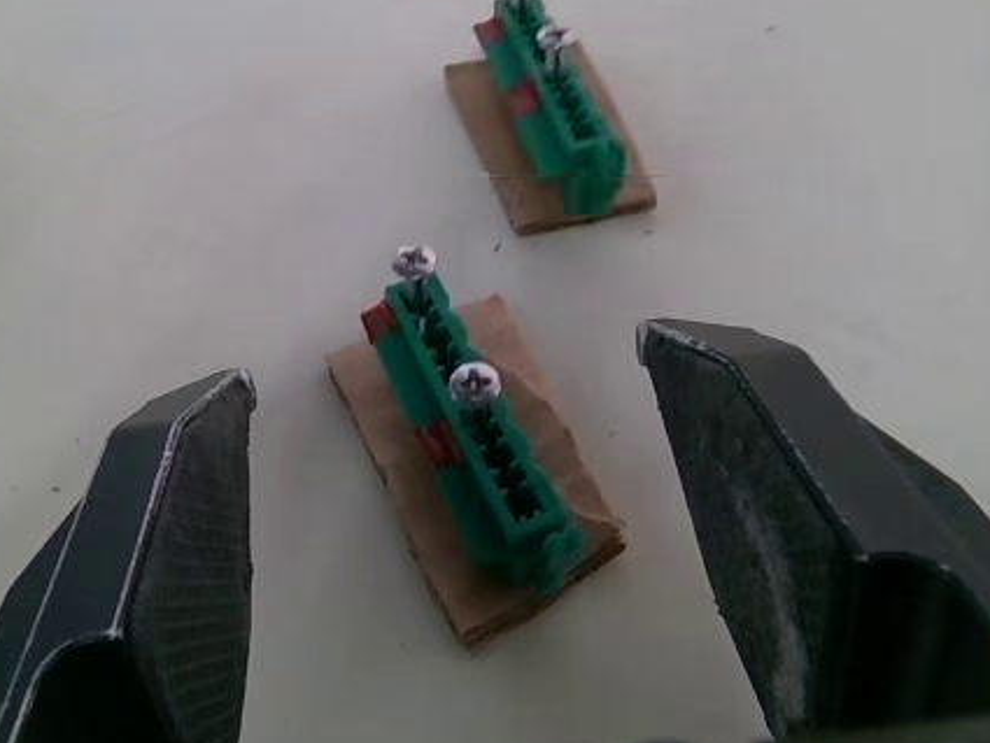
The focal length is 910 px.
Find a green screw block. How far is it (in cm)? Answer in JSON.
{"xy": [520, 534], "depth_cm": 10.4}
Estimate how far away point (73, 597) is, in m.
0.065
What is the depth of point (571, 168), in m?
0.146
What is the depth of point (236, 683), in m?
0.088
